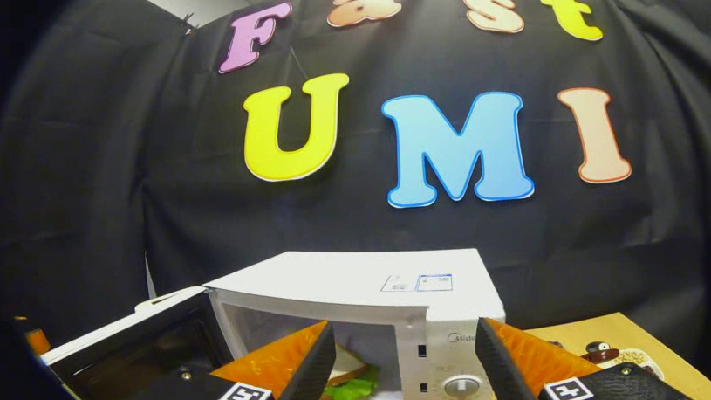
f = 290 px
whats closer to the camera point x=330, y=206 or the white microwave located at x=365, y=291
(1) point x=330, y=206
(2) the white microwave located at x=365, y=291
2
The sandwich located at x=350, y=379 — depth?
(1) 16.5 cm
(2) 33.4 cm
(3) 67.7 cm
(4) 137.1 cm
2
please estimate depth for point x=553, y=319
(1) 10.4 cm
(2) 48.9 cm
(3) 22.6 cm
2
